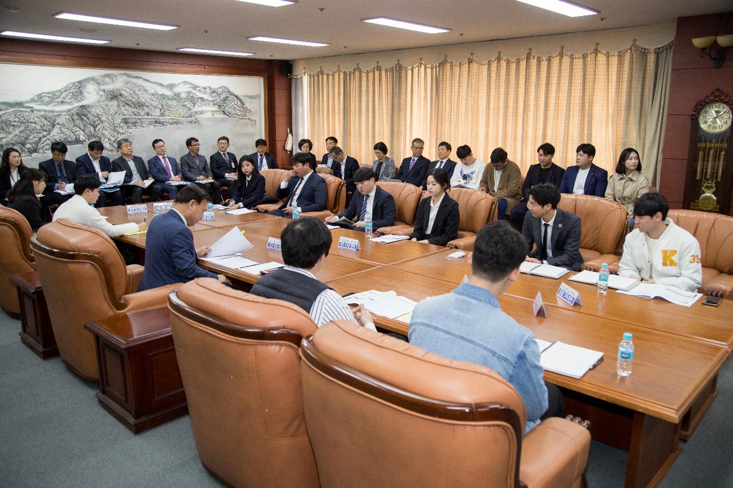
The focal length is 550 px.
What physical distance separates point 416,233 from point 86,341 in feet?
9.25

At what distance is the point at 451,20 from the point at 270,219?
321 cm

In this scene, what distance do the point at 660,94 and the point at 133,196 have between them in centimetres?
734

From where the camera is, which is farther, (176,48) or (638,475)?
(176,48)

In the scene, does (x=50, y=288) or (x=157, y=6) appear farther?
(x=157, y=6)

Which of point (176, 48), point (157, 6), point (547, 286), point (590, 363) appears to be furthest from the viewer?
point (176, 48)

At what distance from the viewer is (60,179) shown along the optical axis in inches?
316

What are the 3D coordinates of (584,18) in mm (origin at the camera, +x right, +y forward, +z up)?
(2427, 6109, 2507)

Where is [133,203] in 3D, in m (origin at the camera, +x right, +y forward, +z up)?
(-3.61, 8.51, 0.63)

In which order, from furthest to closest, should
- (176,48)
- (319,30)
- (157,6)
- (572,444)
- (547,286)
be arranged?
(176,48) > (319,30) > (157,6) > (547,286) > (572,444)

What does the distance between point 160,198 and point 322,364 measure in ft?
25.6

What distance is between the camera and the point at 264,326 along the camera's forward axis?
1.73m

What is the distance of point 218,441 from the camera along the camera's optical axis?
2105 mm

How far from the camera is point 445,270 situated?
3396 millimetres

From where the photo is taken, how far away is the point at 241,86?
10508 millimetres

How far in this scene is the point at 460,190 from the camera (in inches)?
208

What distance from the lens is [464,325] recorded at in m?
1.66

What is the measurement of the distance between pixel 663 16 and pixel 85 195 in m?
6.02

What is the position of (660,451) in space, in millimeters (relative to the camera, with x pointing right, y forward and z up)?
(1257, 2352, -886)

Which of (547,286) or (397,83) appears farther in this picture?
(397,83)

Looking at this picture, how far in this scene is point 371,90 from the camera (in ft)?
31.6

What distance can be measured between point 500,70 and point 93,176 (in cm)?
580

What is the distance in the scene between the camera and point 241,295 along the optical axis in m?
1.86
